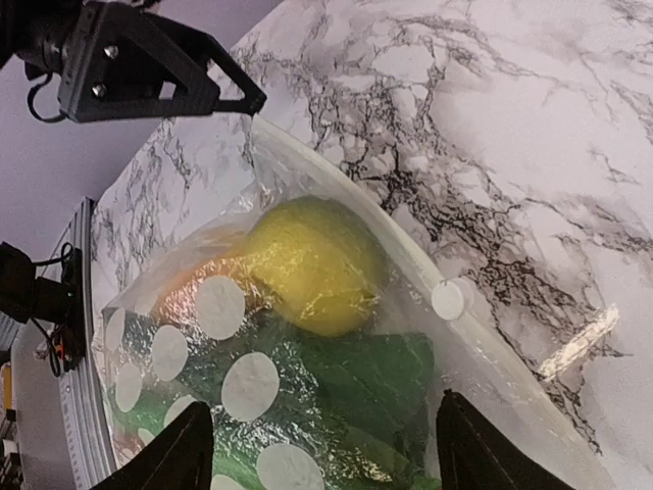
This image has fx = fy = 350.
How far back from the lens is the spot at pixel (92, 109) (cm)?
14.6 centimeters
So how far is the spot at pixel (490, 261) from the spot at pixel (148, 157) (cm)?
44.1 centimeters
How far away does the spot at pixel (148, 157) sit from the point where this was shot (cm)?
44.0 centimeters
